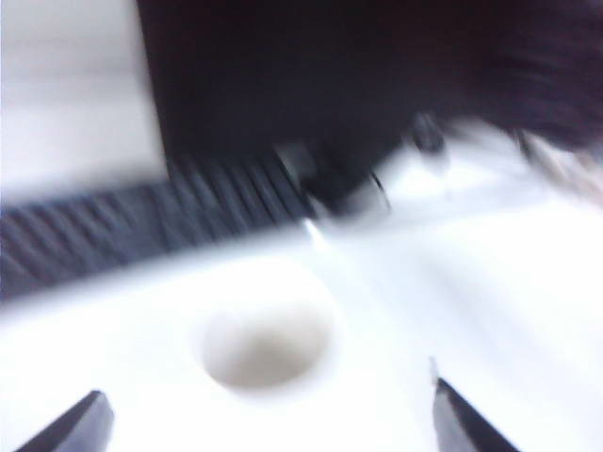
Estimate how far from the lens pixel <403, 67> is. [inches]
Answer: 15.5 inches
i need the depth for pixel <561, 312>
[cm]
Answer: 41.0 centimetres
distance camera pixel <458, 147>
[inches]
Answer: 23.1 inches
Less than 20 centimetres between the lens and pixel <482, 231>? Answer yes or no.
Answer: no
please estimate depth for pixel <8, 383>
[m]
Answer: 0.307 metres
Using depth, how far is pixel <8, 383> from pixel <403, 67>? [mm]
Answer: 408 millimetres
